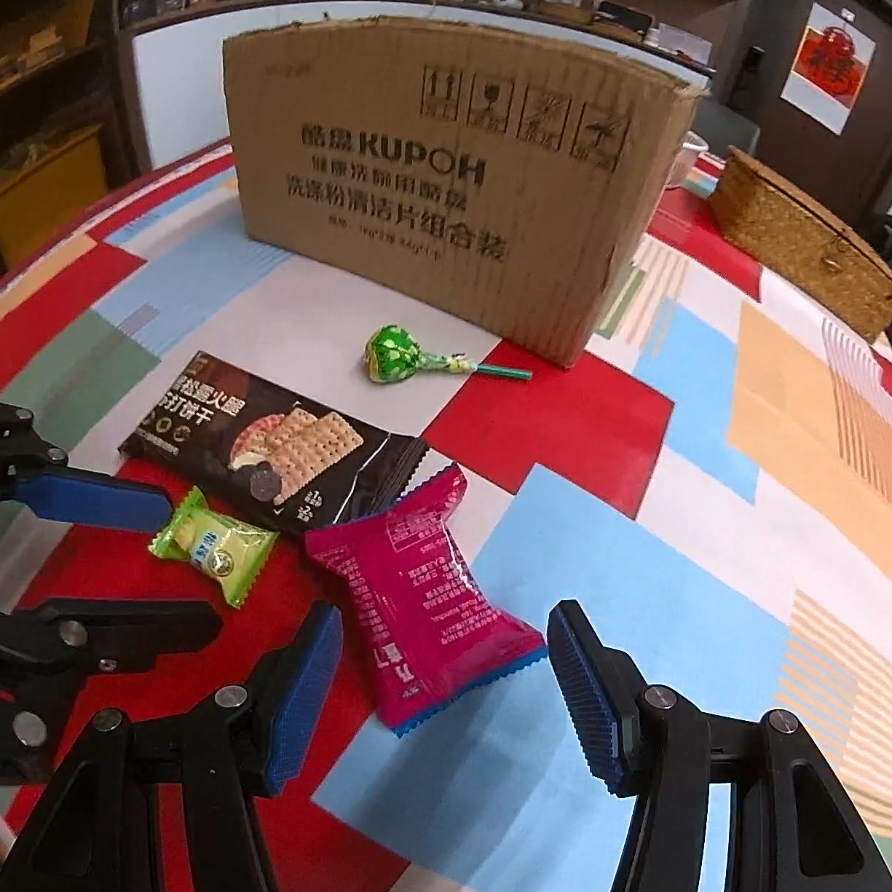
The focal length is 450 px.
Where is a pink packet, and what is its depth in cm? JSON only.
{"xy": [440, 642], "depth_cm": 12.3}
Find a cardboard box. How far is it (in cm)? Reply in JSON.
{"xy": [484, 172], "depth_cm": 14.7}
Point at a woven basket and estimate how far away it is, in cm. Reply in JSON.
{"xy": [784, 228], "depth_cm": 30.8}
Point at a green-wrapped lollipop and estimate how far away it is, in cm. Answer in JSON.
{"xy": [395, 356], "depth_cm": 18.3}
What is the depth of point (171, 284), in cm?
22.7
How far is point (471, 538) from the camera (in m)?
0.167
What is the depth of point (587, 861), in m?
0.110
